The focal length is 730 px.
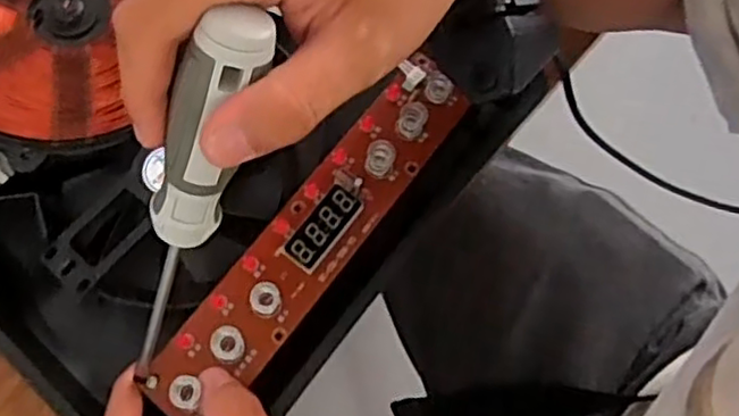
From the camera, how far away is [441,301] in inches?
23.48

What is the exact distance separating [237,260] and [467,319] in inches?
11.51

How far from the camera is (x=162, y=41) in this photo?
19.3 cm

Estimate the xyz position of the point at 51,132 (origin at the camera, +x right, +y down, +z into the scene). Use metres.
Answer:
(-0.155, -0.037, 0.340)

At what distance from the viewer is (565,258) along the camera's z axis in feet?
1.890

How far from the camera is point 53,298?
1.154 feet

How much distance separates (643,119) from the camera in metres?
0.646

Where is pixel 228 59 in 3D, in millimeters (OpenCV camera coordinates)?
(-39, -41, 193)

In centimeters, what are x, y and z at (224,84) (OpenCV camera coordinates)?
(-4.1, -3.4, 19.7)

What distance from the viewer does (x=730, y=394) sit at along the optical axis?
1.037 ft

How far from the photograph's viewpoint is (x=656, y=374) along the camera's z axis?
1.713ft

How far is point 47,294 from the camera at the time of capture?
35.2 cm

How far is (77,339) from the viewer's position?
13.69 inches
